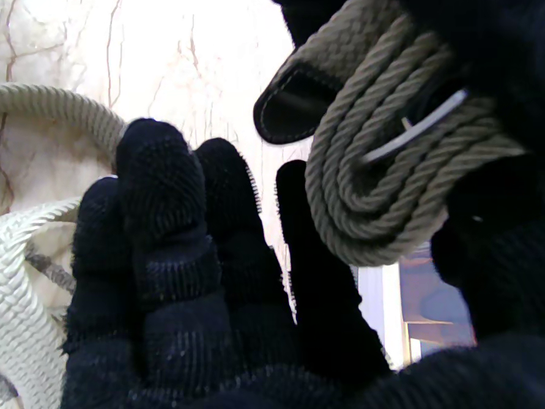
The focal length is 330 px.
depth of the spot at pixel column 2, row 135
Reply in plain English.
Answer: The spot at pixel column 2, row 135 appears at a camera distance of 6.6 in.
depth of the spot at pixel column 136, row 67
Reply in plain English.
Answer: The spot at pixel column 136, row 67 appears at a camera distance of 10.2 in.
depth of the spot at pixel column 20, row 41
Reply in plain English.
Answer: The spot at pixel column 20, row 41 appears at a camera distance of 7.2 in.
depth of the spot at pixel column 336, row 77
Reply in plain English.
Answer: The spot at pixel column 336, row 77 appears at a camera distance of 3.6 in.
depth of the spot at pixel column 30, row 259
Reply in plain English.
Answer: The spot at pixel column 30, row 259 appears at a camera distance of 6.8 in.
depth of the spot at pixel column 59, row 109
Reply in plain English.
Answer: The spot at pixel column 59, row 109 appears at a camera distance of 7.1 in.
